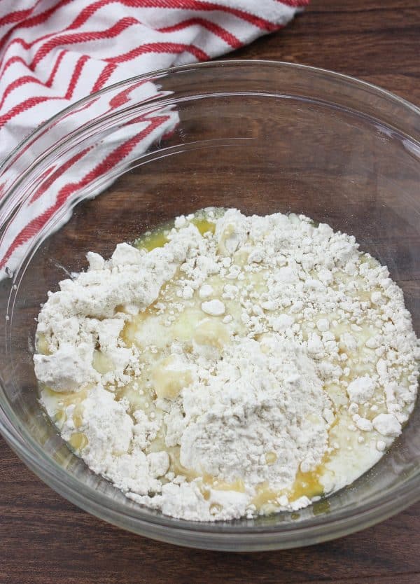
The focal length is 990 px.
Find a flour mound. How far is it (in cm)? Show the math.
Position in the image: (256, 414)
Edges: (197, 469), (313, 363)
Size in the image = sqrt((313 - 197)^2 + (469 - 363)^2) = 157 px
Actual size: about 8.0 cm
Distance = focal length * actual size / size in the image = 990 * 8.0 / 157 = 50.4 cm
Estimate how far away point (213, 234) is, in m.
0.591
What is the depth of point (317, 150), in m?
0.598
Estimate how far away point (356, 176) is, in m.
0.596
